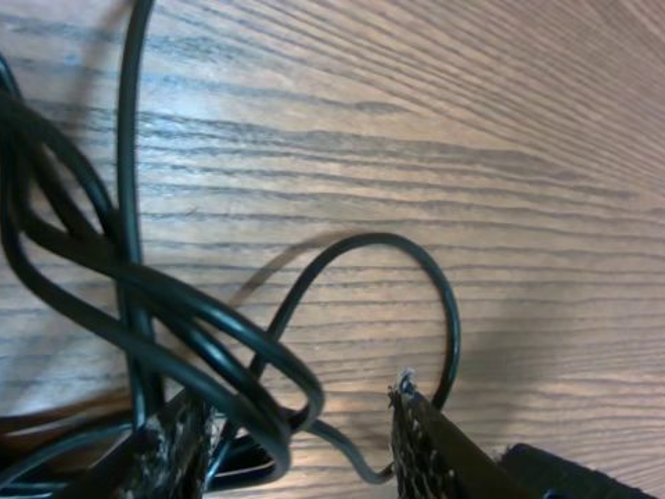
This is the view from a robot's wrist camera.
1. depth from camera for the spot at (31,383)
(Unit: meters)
0.132 m
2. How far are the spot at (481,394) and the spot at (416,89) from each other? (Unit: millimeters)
161 mm
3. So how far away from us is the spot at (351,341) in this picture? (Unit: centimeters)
19.3 cm
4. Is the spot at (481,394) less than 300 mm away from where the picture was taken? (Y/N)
Y
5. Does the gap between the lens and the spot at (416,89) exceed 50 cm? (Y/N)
N
